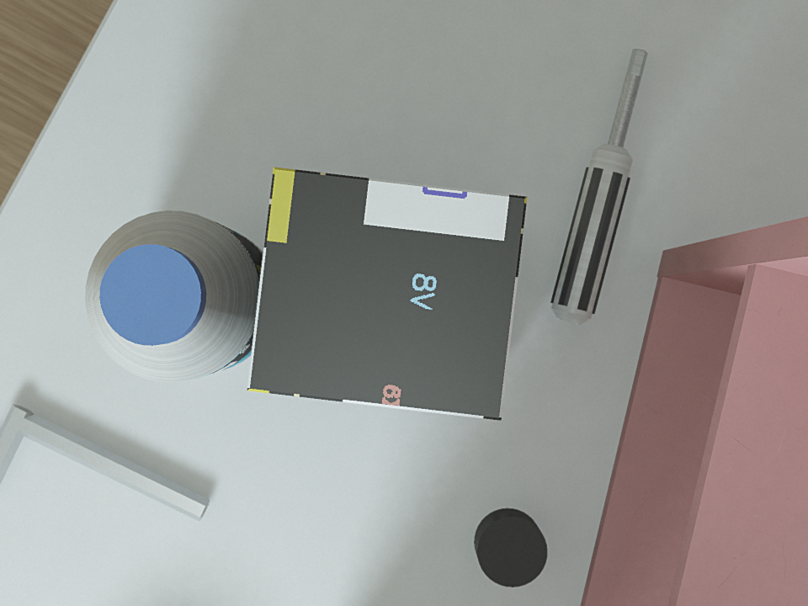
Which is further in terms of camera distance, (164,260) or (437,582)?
(437,582)

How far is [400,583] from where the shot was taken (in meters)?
0.595

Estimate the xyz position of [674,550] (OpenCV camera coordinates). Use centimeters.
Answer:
(10.2, 9.3, 58.4)

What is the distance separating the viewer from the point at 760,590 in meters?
0.429

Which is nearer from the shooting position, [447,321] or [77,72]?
[447,321]

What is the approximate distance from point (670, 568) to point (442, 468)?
0.307 feet

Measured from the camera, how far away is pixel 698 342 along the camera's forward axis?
1.919ft

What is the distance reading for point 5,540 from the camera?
1.951 feet

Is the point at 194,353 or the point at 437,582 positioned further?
the point at 437,582

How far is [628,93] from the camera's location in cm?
58.5

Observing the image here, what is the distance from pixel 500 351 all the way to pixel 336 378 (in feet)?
0.166

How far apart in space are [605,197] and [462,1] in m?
0.094

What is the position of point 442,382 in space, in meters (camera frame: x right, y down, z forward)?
(0.012, 0.024, 0.474)

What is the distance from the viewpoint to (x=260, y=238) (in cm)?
59.5

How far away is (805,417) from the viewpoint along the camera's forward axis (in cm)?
42.9

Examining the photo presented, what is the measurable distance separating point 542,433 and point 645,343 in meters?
0.052

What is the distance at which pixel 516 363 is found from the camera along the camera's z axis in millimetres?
595

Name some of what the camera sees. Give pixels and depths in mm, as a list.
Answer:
- bottle (174, 296): 460 mm
- hex key (95, 460): 587 mm
